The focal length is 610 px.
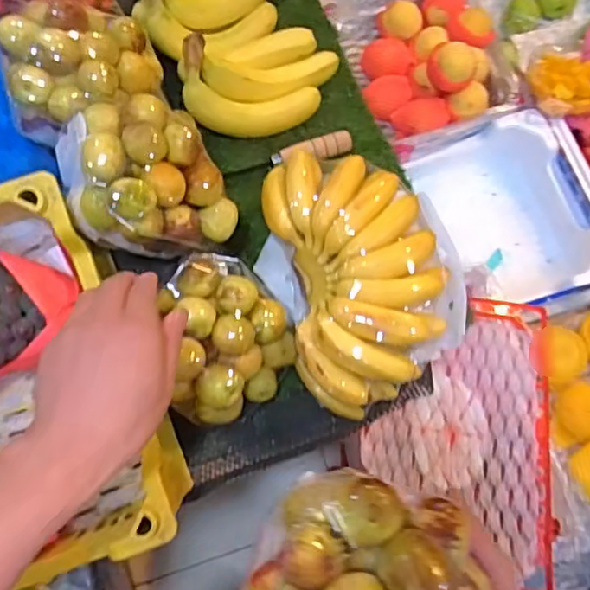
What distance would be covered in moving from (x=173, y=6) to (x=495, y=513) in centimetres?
80.5

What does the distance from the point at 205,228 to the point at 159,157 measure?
81 mm

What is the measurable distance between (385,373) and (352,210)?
0.487 feet

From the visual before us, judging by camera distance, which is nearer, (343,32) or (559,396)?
(559,396)

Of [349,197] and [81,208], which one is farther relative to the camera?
[349,197]

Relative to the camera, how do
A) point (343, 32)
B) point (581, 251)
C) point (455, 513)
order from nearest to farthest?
point (455, 513) → point (581, 251) → point (343, 32)

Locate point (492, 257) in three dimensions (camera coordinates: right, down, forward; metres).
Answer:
(0.400, -0.076, 1.231)

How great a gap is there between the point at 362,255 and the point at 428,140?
718mm

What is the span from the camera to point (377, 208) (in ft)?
1.81

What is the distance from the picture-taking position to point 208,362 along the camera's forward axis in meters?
0.54

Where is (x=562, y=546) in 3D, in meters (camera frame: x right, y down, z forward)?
(0.388, 0.364, 0.880)

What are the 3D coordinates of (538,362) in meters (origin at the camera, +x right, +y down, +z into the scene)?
(0.400, 0.110, 0.999)

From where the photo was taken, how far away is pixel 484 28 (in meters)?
1.25

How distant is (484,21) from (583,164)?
367mm

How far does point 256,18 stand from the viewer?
745 mm

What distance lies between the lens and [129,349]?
37.9 cm

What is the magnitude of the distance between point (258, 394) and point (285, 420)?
53 mm

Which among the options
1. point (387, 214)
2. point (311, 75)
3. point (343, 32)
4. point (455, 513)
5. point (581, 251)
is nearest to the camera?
point (455, 513)

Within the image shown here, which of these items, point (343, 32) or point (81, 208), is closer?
point (81, 208)

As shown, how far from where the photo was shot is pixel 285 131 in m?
0.73

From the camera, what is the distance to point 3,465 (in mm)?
332

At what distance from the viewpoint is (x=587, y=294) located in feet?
3.44

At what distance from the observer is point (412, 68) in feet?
4.03
